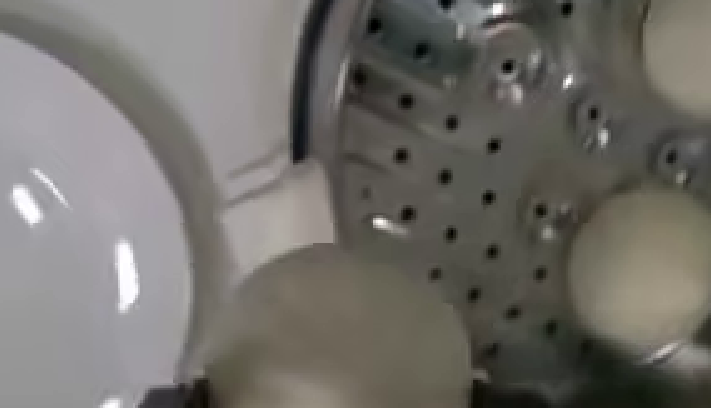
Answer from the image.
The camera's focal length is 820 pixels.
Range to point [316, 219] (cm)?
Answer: 31.7 centimeters
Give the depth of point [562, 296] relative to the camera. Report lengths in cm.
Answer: 42.3 centimeters
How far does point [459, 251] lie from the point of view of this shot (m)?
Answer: 0.401 meters
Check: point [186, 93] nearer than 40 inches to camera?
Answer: yes
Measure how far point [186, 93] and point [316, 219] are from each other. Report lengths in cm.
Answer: 20.5 centimeters
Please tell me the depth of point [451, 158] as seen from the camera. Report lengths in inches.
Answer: 15.2 inches
